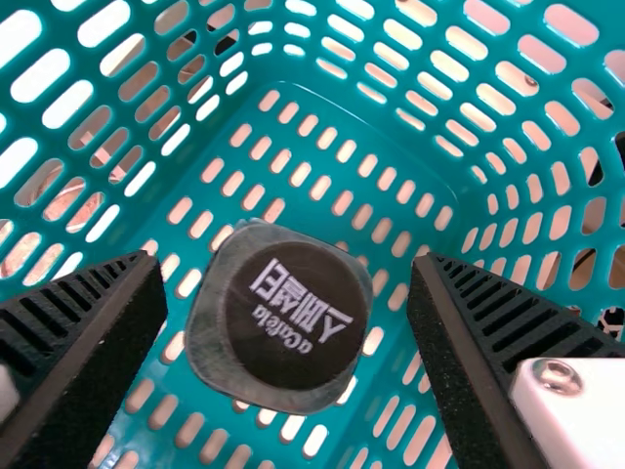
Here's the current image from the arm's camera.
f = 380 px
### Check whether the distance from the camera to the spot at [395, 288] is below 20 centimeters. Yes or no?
no

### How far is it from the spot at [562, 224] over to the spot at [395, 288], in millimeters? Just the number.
117

